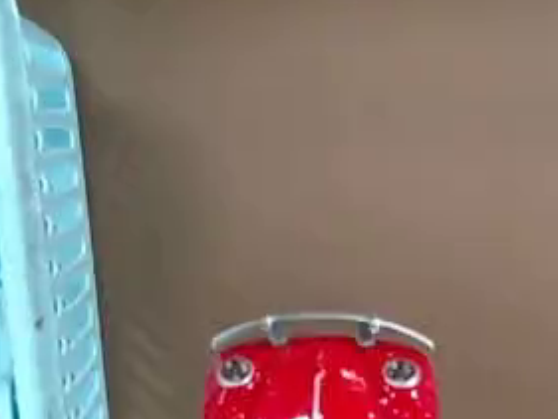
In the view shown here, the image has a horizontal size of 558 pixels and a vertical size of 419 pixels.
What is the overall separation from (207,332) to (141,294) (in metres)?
0.04

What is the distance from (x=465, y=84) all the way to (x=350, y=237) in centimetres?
10.7

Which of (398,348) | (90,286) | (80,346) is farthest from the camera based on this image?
(90,286)

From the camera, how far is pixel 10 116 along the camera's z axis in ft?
0.89

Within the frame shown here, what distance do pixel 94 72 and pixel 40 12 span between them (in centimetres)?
4.1

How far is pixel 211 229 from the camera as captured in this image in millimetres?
450

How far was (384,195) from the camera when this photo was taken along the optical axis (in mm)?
440

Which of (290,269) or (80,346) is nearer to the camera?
(80,346)

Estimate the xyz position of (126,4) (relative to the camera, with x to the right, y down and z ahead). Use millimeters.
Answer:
(-81, -109, 440)

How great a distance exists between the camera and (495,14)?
16.72 inches

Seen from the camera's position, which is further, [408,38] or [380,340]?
[408,38]

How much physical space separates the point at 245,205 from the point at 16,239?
18.9 centimetres

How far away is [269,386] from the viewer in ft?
0.45

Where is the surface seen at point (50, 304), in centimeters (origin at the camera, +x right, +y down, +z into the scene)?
(-8.2, 3.5, 28.7)

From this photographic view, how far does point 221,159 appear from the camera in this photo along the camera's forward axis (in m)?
0.45

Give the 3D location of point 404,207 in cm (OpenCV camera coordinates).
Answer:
(7.2, -0.1, 44.0)

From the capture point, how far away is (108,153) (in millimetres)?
449

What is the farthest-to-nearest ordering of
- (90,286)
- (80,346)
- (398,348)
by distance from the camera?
(90,286)
(80,346)
(398,348)

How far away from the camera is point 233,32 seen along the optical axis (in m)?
0.44

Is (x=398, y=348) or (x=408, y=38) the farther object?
(x=408, y=38)

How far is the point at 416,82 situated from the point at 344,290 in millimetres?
125

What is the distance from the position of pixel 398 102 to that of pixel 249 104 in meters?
0.08

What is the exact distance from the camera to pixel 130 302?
0.46m
